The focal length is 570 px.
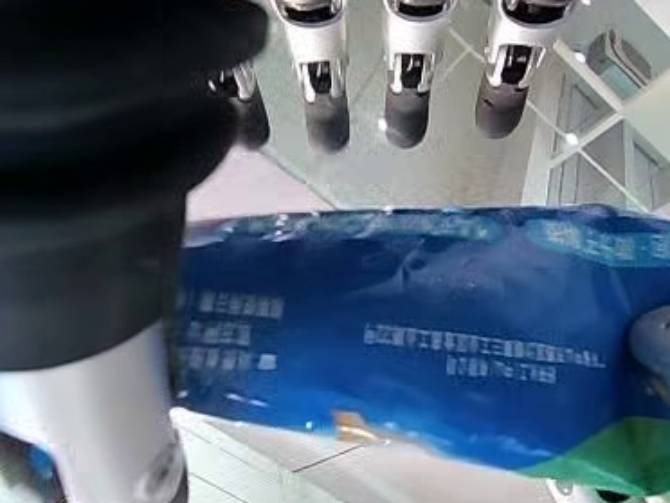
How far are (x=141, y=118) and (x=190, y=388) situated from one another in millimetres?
61

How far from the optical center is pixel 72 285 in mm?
68

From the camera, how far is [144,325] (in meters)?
0.08

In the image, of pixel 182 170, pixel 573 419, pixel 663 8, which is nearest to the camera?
pixel 182 170

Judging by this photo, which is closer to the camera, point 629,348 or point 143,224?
point 143,224

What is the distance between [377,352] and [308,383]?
0.56 inches

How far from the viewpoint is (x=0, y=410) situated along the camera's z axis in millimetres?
75

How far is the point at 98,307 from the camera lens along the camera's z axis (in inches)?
2.84

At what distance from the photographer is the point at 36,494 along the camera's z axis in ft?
0.29

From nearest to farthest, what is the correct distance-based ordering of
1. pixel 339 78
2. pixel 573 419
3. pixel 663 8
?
pixel 573 419
pixel 339 78
pixel 663 8

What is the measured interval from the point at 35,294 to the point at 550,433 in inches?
3.33

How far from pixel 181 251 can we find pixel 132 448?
0.03 metres

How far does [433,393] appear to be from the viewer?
4.13 inches

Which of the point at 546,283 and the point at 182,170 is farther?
the point at 546,283

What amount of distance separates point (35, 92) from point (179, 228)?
0.091ft

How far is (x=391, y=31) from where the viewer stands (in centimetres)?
13.6

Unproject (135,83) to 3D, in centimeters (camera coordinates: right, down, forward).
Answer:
(-2.0, -1.7, 5.9)

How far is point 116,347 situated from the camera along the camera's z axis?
0.252 feet

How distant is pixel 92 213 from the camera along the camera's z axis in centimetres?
6.4

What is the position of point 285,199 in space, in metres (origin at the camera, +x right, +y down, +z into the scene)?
(-0.064, -0.068, 0.742)

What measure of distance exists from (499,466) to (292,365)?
0.05 meters

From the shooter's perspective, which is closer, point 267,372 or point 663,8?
point 267,372

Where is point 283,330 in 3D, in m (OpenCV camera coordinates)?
(-0.010, 0.015, 0.110)
